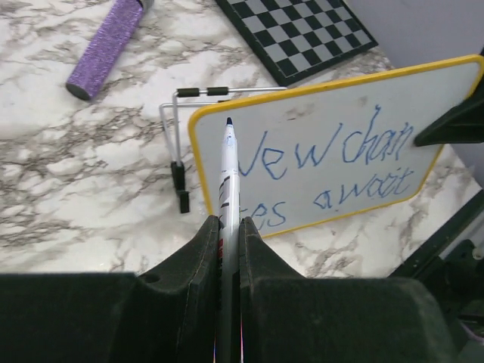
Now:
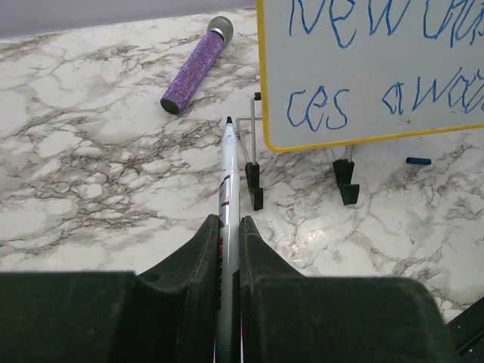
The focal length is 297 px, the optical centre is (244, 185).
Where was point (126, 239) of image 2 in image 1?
[33, 257]
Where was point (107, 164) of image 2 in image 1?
[1, 166]
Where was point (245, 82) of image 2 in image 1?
[170, 60]
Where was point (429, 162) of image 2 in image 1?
hidden
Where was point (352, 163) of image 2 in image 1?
hidden
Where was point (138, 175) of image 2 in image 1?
[43, 178]
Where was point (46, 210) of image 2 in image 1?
out of view
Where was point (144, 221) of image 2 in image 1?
[54, 234]
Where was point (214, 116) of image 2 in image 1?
[134, 103]
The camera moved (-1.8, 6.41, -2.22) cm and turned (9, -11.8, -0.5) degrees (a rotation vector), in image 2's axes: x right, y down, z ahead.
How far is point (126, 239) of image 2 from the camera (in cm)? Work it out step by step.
In image 1: (33, 257)
Lens distortion: small
Corrected for the turn = (33, 257) rotated by (-9, 11.8, 0.5) degrees = (106, 296)
Parallax in y = 296 - 239 = 57 px
Pixels from centre = 296 - 185 = 111 px
Depth = (focal length * move down - pixels from centre * move ahead) / parallax = (297 * 6.41 - 111 * (-2.22)) / 57 = (1903.77 - (-246.42)) / 57 = 2150.19 / 57 = 37.7 cm
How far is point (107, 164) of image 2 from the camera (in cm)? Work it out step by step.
In image 1: (1, 166)
Lens distortion: small
Corrected for the turn = (1, 166) rotated by (-9, 11.8, 0.5) degrees = (89, 211)
Parallax in y = 211 - 164 = 47 px
Pixels from centre = 211 - 185 = 26 px
Depth = (focal length * move down - pixels from centre * move ahead) / parallax = (297 * 6.41 - 26 * (-2.22)) / 47 = (1903.77 - (-57.72)) / 47 = 1961.49 / 47 = 41.7 cm
